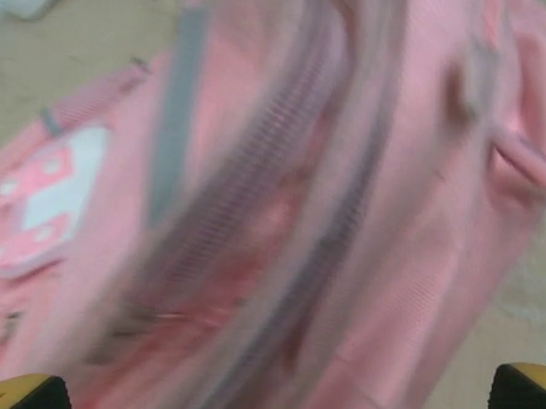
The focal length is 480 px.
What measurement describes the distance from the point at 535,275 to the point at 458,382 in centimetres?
6.8

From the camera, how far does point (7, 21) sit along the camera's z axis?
599 mm

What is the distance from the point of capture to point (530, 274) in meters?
0.244

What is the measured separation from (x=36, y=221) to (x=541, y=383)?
0.286 meters

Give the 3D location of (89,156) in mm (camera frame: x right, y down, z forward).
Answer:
(-116, -30, 302)

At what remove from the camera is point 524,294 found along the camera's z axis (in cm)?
24.1

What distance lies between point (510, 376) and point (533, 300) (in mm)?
176

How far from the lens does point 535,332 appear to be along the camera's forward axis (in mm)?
230

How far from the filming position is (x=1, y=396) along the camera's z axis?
7.9cm

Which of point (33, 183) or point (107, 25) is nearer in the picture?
point (33, 183)

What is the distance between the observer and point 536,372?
8.3cm

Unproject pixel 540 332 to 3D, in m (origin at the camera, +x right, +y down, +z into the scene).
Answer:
(0.129, 0.062, 0.230)

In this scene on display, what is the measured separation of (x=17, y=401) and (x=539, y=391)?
0.279 ft

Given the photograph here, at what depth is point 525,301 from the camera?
0.239m

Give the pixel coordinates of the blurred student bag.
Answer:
[289, 203]

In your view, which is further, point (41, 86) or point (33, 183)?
point (41, 86)

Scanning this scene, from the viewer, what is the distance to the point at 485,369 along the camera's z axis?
0.755 ft
